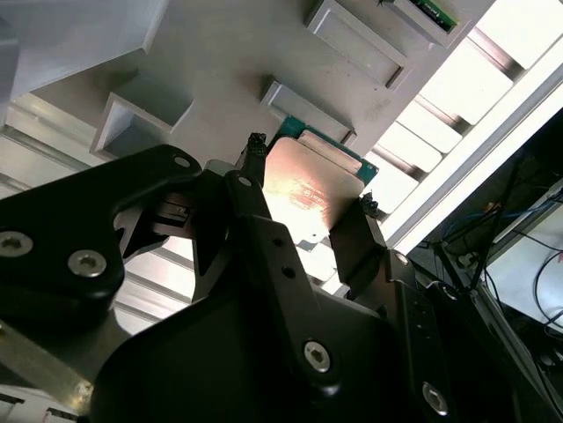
[request] What's the depth of pixel (498,282) in this frame? No need to be exact. Tell me briefly.
[reply] Depth: 49 inches.
[request] What's the depth of pixel (82,151) in this frame? No need to be exact. Tell me briefly.
[reply] Depth: 9 inches.
[request] What's the depth of pixel (310,326) in this frame? No need to be exact. Tell me briefly.
[reply] Depth: 3 inches.
